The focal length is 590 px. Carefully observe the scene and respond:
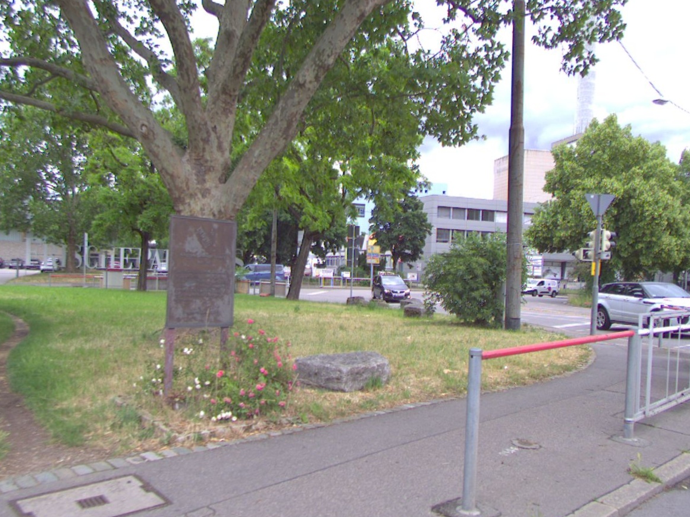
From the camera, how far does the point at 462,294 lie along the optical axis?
56.0 ft

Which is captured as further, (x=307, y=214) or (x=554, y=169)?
(x=554, y=169)

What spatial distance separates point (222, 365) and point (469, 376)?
335 centimetres

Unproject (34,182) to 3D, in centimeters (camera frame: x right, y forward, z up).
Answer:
(-2963, 5446, 702)

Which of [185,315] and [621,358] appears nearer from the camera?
[185,315]

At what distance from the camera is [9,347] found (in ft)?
30.9

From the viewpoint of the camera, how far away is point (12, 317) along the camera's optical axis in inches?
633

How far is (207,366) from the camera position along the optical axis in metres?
5.44

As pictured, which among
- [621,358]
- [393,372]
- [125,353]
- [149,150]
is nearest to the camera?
[393,372]

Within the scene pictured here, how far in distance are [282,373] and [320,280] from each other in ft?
167

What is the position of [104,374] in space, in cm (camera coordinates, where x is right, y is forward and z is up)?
(-291, 691, -136)

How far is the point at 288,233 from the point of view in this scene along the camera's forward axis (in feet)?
188

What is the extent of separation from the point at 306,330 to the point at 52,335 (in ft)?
17.5

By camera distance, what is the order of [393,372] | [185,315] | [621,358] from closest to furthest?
1. [185,315]
2. [393,372]
3. [621,358]

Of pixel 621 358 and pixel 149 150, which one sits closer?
pixel 149 150

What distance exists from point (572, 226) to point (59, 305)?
120ft

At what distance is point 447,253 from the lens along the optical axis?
17.5 meters

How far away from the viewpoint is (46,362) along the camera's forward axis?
23.5 feet

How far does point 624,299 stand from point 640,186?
26482 millimetres

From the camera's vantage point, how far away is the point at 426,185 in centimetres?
3024

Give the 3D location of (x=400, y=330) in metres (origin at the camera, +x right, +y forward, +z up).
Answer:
(1.24, 13.65, -1.60)

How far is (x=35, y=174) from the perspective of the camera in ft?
168

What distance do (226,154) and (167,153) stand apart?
1005 mm
